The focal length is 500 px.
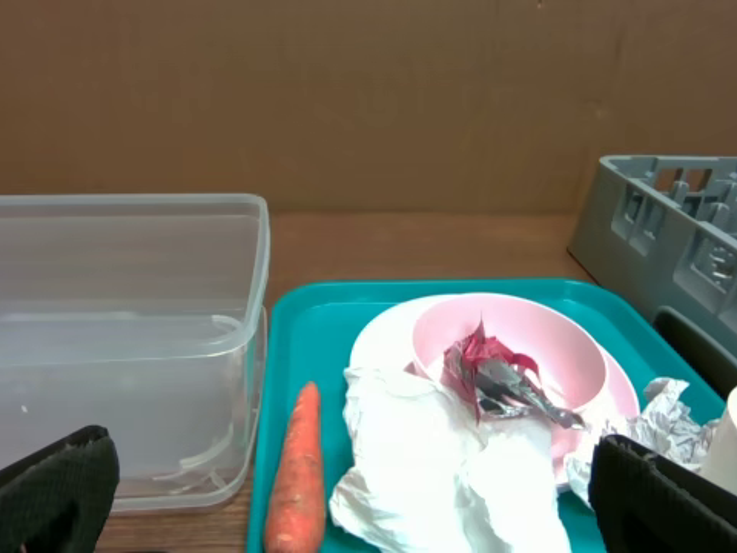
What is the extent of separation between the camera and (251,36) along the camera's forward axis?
50.3 cm

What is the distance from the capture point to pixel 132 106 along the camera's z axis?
525mm

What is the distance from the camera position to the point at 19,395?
225 mm

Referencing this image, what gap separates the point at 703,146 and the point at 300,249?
1.662ft

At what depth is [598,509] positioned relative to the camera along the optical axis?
0.10 m

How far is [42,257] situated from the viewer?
38.2 cm

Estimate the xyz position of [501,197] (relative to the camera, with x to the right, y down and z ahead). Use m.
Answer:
(0.163, -0.098, 0.620)

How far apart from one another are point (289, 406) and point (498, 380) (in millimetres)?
144

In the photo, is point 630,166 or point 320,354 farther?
point 630,166

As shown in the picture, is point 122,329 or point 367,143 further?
point 367,143

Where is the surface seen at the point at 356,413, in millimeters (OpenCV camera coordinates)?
(-6, 74, 267)

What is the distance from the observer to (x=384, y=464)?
24.9 cm

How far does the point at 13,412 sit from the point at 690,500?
0.27m

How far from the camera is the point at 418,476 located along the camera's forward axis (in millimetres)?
251

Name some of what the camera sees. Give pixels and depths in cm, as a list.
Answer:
- bowl (555, 346): 35.3 cm

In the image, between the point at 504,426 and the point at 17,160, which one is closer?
the point at 504,426

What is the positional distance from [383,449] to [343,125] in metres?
0.40

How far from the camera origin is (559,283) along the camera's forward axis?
0.46 meters
